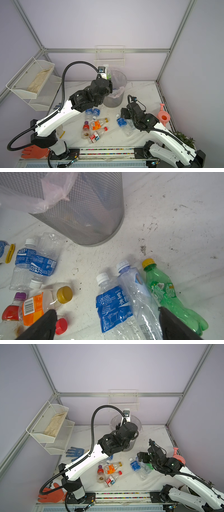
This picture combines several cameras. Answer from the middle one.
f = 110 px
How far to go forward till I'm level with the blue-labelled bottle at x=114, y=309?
0.094 m
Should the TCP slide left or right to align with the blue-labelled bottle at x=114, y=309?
right
